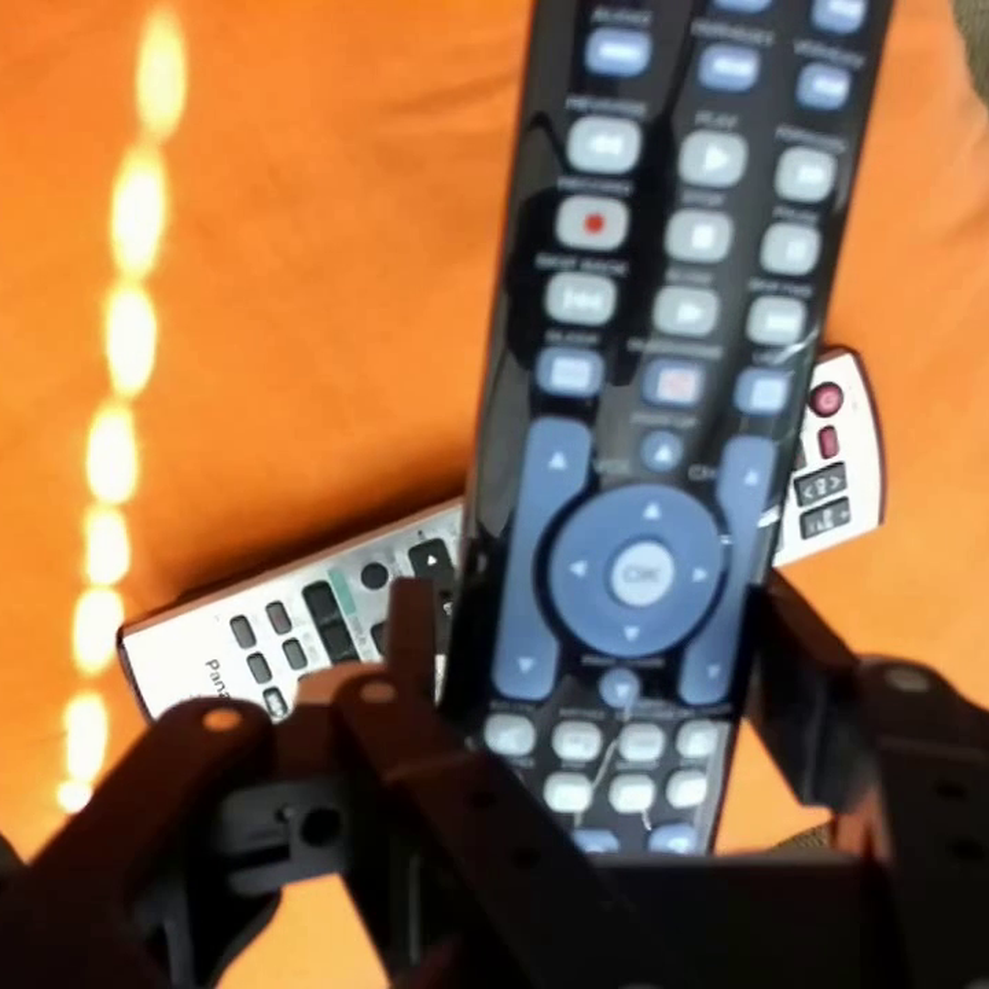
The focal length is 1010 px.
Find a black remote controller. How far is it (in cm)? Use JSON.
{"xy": [694, 100], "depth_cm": 12.9}
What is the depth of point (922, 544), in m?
0.282
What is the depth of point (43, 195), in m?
0.228
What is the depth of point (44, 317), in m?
0.234
